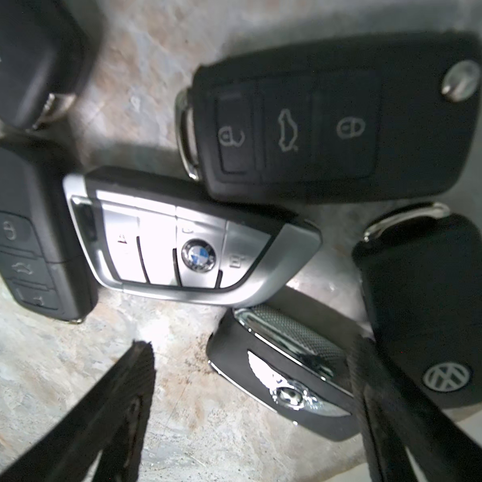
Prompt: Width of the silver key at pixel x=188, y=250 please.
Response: Around 3.7 centimetres.

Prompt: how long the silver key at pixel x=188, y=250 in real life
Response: Around 7.4 centimetres.

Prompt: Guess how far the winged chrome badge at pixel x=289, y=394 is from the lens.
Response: Around 9.9 centimetres.

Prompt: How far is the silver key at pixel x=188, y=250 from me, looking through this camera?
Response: Around 8.4 centimetres.

